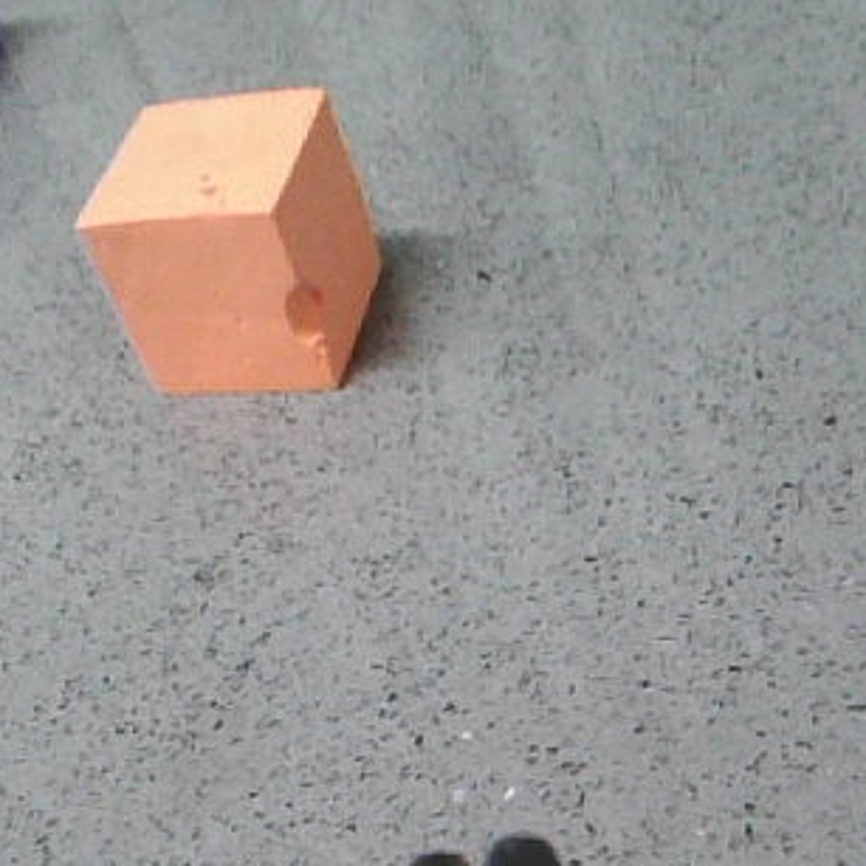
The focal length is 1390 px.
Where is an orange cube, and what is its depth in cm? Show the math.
Pixel: (224, 227)
Edges: (210, 100), (247, 391)
Size in pixels = sqrt((247 - 210)^2 + (391 - 100)^2) = 293 px
Physical size ≈ 8.4 cm
Depth = focal length * physical size / size in pixels = 1390 * 8.4 / 293 = 39.8 cm
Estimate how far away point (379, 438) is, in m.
0.391
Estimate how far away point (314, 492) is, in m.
0.383
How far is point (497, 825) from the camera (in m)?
0.300
